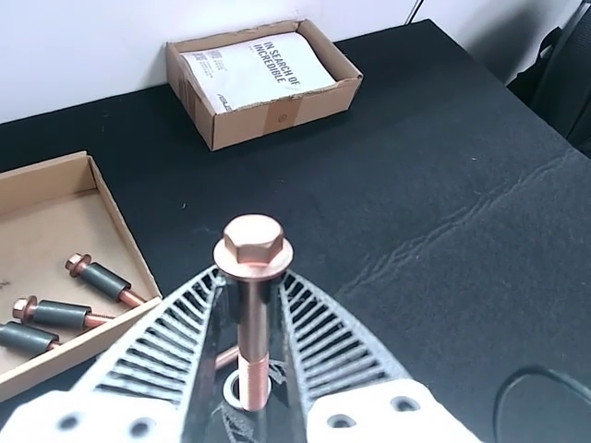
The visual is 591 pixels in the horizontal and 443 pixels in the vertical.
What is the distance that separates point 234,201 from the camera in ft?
1.349

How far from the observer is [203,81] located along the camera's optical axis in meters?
0.442

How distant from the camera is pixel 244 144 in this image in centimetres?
45.6

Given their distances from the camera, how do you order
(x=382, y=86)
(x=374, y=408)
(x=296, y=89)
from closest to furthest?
(x=374, y=408), (x=296, y=89), (x=382, y=86)

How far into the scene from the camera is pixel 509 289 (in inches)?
16.54

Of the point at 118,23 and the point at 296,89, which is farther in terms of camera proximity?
the point at 296,89

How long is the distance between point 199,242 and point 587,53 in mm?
784

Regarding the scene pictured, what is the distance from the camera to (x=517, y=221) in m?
0.477

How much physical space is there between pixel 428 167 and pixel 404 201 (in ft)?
0.226

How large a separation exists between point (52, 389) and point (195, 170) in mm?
226

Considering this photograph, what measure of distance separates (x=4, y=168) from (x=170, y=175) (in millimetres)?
146

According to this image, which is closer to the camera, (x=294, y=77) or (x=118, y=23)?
(x=118, y=23)

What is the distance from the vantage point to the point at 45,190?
34.8cm

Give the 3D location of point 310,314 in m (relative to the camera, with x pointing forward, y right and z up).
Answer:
(0.101, 0.004, -0.022)

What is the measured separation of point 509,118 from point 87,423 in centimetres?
63.9

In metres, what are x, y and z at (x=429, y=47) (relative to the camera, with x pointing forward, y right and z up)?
(0.647, 0.207, 0.270)

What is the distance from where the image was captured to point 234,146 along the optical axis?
0.451 meters

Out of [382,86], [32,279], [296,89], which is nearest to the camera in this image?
[32,279]

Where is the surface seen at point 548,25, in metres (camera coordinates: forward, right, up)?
(0.880, 0.535, 0.416)

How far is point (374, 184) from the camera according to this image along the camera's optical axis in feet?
1.520

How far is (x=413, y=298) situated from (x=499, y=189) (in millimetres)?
206

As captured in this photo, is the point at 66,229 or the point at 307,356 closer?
the point at 307,356

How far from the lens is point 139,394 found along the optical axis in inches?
3.23
